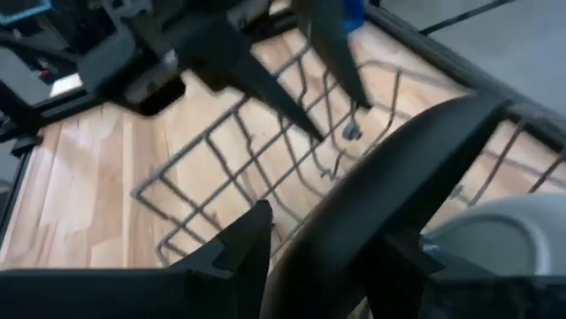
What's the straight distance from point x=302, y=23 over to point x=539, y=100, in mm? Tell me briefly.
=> Approximately 1742 millimeters.
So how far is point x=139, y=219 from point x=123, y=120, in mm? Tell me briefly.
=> Looks like 251 millimeters.
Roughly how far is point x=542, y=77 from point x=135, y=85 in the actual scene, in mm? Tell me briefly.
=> About 1962 millimeters.
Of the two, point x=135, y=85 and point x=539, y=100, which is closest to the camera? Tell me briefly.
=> Should be point x=135, y=85.
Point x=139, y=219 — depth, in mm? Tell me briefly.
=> 402 millimeters from the camera.
